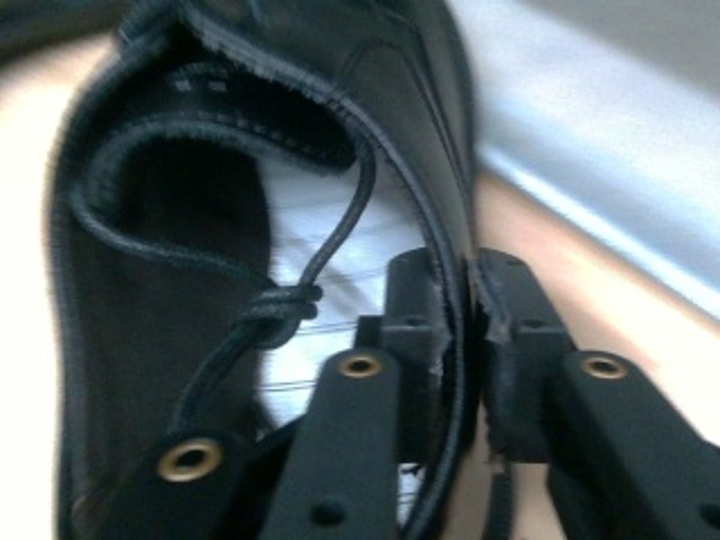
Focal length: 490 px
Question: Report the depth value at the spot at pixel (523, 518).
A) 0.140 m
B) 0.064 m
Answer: A)

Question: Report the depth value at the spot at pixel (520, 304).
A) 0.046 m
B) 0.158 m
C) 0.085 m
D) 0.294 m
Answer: C)

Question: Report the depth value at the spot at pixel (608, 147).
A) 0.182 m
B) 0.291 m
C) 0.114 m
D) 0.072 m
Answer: A)

